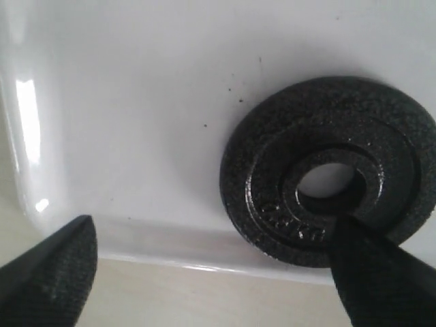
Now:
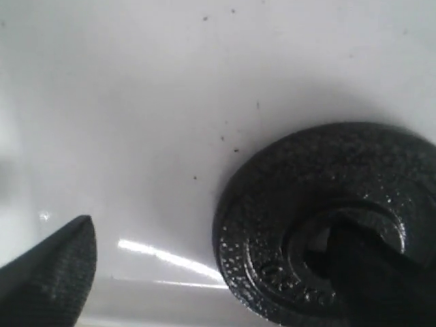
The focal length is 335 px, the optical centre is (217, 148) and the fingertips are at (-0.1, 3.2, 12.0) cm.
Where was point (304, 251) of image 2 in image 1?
[297, 189]
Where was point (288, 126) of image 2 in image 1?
[286, 79]
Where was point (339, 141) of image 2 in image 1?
[325, 88]
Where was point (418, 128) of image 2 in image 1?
[390, 80]
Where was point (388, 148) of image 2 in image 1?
[366, 94]
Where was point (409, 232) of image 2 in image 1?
[387, 173]
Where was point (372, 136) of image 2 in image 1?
[353, 85]
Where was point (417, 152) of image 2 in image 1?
[390, 98]
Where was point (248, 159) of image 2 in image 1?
[251, 109]
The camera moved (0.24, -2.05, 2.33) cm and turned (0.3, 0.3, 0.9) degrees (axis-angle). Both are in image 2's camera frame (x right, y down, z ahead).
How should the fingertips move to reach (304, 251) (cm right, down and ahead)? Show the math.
Same point in image 1: (297, 189)
Lens distortion: small
Without the rotation = (297, 189) rotated by (-0.3, -0.3, -0.9) degrees = (296, 189)
Disparity in y = 189 - 251 = -62 px
Pixels from centre = 189 - 148 = 41 px
Depth = (focal length · move down - pixels from centre · move ahead) / disparity = (335 · (-2.05) - 41 · 2.33) / (-62) = (-686.75 - 95.53) / (-62) = -782.28 / (-62) = 12.6 cm
Right of the camera = (x - centre x) · depth / focal length = (304 - 217) · 12.6 / 335 = 3.3 cm
Down from the camera = (y - centre y) · depth / focal length = (251 - 148) · 12.6 / 335 = 3.9 cm
Offset = (right, down, depth) - fingertips = (3.3, 3.9, 12.6) - (-0.1, 3.2, 12.0) = (3.4, 0.7, 0.6) cm
Is that point where the fingertips would close? maybe
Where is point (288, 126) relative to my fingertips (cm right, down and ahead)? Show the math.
Same point in image 1: (286, 79)
Lens distortion: small
Without the rotation = (286, 79) rotated by (-0.3, -0.3, -0.9) degrees = (283, 80)
Disparity in y = 80 - 126 = -46 px
Pixels from centre = 80 - 148 = -68 px
Depth = (focal length · move down - pixels from centre · move ahead) / disparity = (335 · (-2.05) - (-68) · 2.33) / (-46) = (-686.75 - (-158.44)) / (-46) = -528.31 / (-46) = 11.5 cm
Right of the camera = (x - centre x) · depth / focal length = (288 - 217) · 11.5 / 335 = 2.4 cm
Down from the camera = (y - centre y) · depth / focal length = (126 - 148) · 11.5 / 335 = -0.8 cm
Offset = (right, down, depth) - fingertips = (2.4, -0.8, 11.5) - (-0.1, 3.2, 12.0) = (2.5, -4.0, -0.5) cm
Is that point where the fingertips would close? no
